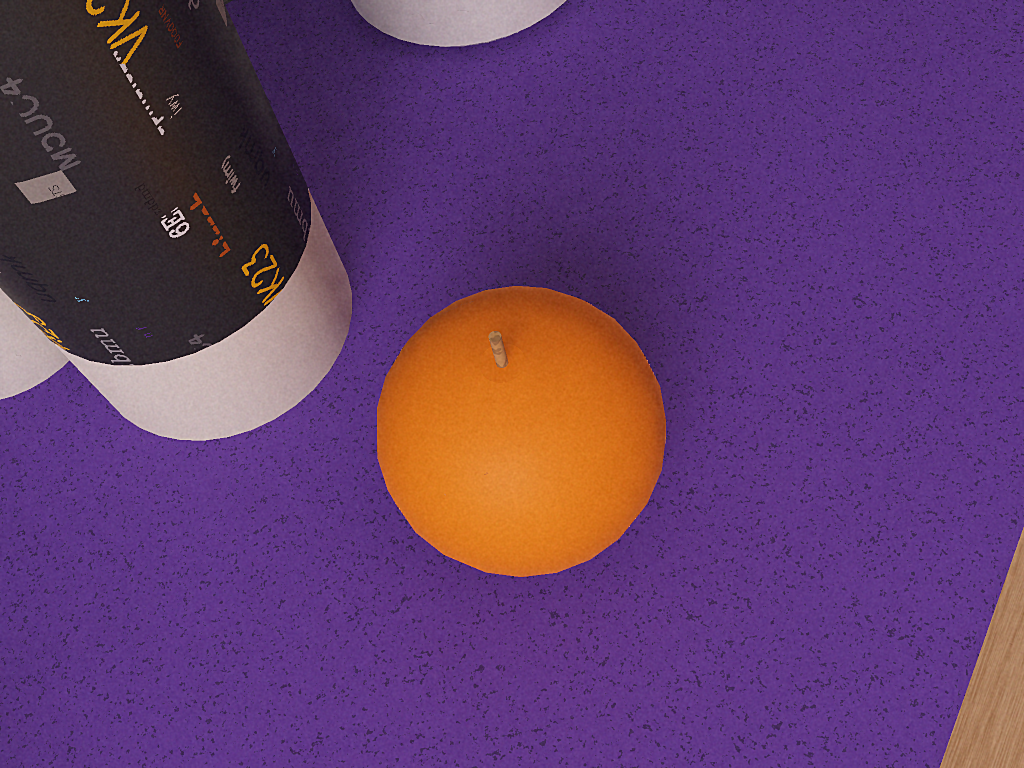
Could you estimate how far the point at column 834, row 52 is from the camera? No need to be exact. Answer: 327 millimeters
distance camera the point at column 280, row 107
No need to be exact. Answer: 347 millimeters
Which one is closer to the lens, the point at column 821, row 335 or the point at column 241, row 252, in this image? Answer: The point at column 241, row 252
I want to know how far the point at column 293, row 343 is from the camera. No need to be exact. Answer: 274 millimeters
